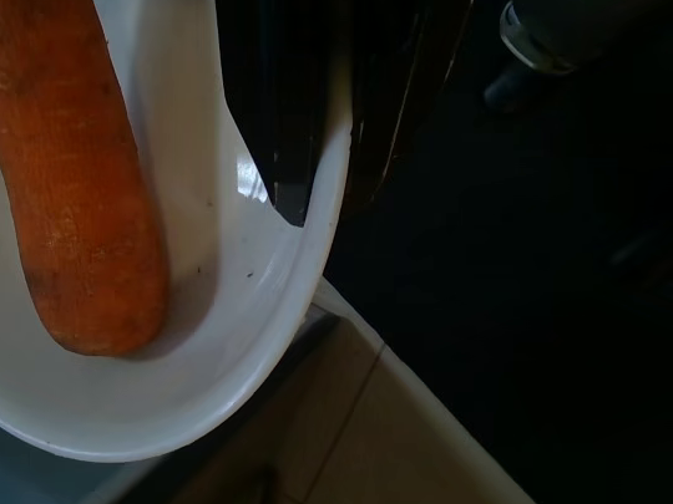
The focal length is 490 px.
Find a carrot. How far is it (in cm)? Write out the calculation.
Location: (62, 174)
Opposite edges: (2, 173), (132, 134)
Span in pixels = sqrt((132 - 2)**2 + (173 - 134)**2) = 136 px
Physical span ~ 3.2 cm
Depth = focal length * physical span / span in pixels = 490 * 3.2 / 136 = 11.5 cm
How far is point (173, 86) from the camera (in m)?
0.135
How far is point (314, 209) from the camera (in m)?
0.072
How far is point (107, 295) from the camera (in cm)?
11.9
